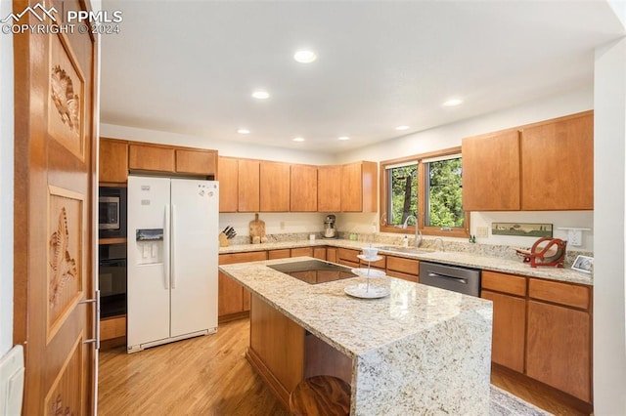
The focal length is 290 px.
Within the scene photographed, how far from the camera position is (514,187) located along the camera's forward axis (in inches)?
101

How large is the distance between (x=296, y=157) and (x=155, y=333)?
322 centimetres

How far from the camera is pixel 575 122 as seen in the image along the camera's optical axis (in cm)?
222

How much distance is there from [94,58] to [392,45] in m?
1.58

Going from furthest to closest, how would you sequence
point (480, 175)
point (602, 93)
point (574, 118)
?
1. point (480, 175)
2. point (574, 118)
3. point (602, 93)

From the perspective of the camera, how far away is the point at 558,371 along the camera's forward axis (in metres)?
2.08

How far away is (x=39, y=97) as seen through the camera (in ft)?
1.77

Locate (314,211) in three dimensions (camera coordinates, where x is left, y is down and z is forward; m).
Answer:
(-0.02, 0.06, 4.79)

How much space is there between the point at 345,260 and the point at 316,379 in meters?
2.67

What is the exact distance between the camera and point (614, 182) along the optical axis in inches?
67.6

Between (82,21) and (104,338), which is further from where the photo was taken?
(104,338)

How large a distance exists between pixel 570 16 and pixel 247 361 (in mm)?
3332

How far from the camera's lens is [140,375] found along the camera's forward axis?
2.44m

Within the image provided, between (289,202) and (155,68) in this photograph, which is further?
(289,202)

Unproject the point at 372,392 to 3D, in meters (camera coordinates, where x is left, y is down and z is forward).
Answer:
(-0.21, 0.66, 1.01)

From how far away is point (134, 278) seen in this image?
2873 millimetres

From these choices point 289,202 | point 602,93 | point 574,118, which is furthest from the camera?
point 289,202

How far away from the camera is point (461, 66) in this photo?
6.70 feet

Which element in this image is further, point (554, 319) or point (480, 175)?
point (480, 175)

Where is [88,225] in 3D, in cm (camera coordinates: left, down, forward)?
(83, 6, 105)

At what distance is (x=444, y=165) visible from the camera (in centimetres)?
359

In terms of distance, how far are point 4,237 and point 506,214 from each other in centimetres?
349

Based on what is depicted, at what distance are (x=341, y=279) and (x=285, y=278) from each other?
15.9 inches
